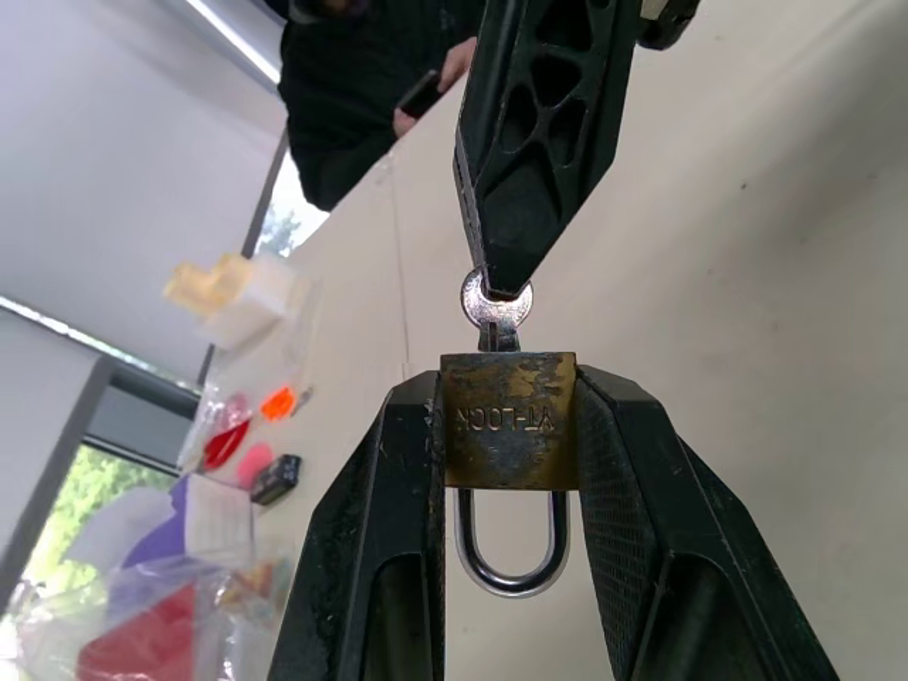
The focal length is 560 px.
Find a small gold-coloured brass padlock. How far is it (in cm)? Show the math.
Location: (508, 424)
Opposite edges: (508, 354), (511, 488)
Apparent size = √((511 - 508)² + (488 - 354)²) = 134 px
Real size ≈ 2.3 cm
Depth = focal length · real size / apparent size = 560 · 2.3 / 134 = 9.6 cm
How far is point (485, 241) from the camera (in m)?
0.10
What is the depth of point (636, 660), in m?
0.07
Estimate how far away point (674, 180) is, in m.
0.29
